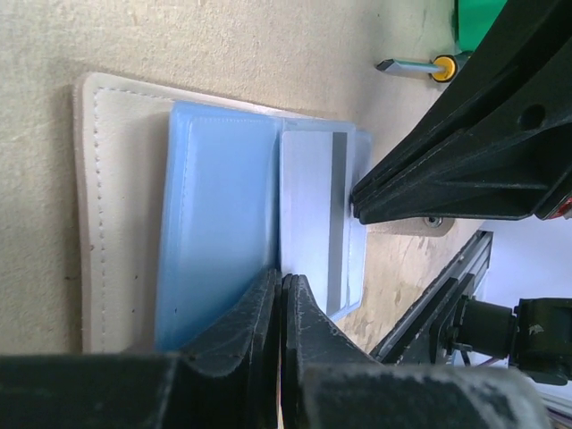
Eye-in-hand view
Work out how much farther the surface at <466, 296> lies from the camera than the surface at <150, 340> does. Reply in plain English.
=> Close to 14.3 inches.
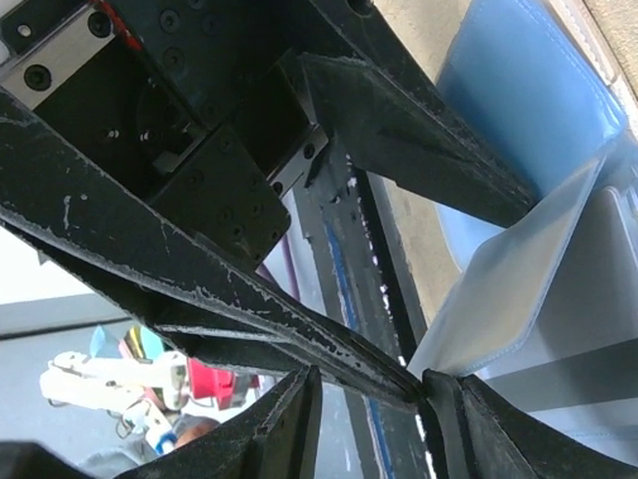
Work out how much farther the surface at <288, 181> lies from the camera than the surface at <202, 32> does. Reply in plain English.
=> Close to 1.8 inches.
